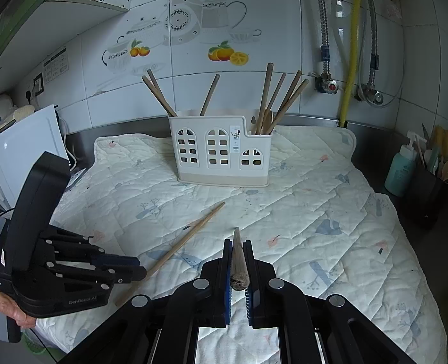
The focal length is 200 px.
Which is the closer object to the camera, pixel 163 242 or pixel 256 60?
pixel 163 242

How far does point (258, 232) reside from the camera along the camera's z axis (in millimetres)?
284

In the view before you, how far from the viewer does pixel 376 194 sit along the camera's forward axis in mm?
315

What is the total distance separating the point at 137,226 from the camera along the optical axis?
30.6 centimetres

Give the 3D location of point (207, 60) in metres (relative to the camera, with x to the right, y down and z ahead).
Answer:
(-0.046, -0.308, 0.432)

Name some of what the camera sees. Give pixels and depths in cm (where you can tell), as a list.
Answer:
- teal pump bottle (402, 167): 31.2 cm
- dark tool caddy (428, 190)
- cream utensil holder (222, 152): 36.3 cm
- dark steel counter (428, 235)

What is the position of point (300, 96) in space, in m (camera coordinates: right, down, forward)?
(0.192, -0.226, 0.448)

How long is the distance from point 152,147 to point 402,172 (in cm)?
65.3

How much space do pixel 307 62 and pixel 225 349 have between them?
0.571m

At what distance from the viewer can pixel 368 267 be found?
0.199 metres

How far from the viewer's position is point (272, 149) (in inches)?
19.25

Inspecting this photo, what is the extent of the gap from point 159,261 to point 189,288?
0.646 feet

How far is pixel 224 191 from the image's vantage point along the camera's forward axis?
38.1 cm

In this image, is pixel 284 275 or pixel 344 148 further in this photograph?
pixel 344 148

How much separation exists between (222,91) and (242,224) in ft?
1.135

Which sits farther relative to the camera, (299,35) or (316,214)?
(299,35)

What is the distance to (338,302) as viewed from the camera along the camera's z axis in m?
0.057

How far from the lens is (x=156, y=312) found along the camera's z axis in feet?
0.213
